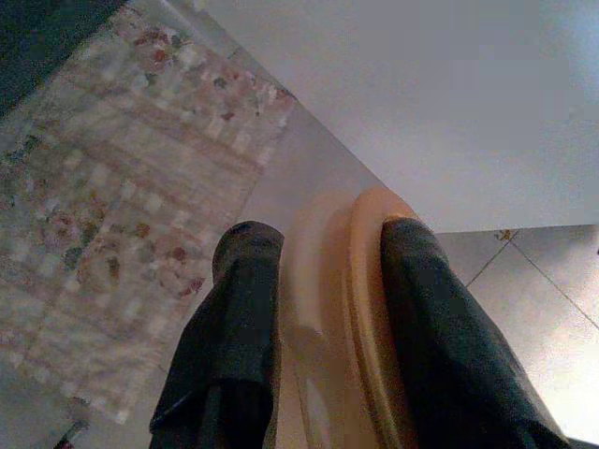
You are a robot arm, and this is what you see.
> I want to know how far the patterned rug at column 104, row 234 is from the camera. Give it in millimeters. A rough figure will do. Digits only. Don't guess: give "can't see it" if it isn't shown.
639
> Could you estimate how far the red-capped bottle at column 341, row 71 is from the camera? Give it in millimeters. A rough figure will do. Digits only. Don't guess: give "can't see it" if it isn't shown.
can't see it
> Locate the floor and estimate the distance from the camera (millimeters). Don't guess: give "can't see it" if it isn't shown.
column 524, row 309, 667 millimetres
